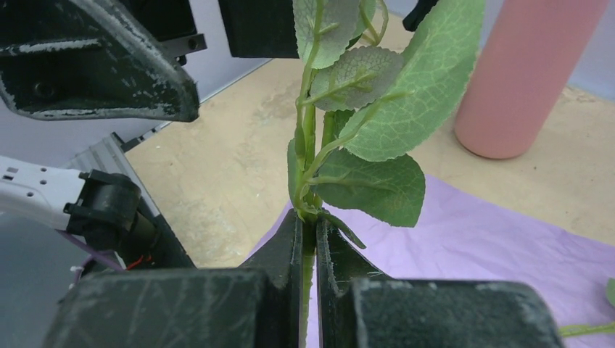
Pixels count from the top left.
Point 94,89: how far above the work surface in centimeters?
~37.4 centimeters.

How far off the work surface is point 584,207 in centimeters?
~0.0 centimeters.

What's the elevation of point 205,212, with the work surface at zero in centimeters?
~0.0 centimeters.

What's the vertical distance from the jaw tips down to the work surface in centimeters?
~30.0 centimeters.

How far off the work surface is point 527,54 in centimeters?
~18.8 centimeters.

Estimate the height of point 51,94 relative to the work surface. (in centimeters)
~37.0 centimeters.

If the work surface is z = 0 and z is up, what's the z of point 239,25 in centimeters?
~34.8 centimeters.

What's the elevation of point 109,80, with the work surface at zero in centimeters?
~37.8 centimeters.

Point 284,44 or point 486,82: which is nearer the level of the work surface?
Point 486,82.

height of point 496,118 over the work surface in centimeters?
~8.6 centimeters.

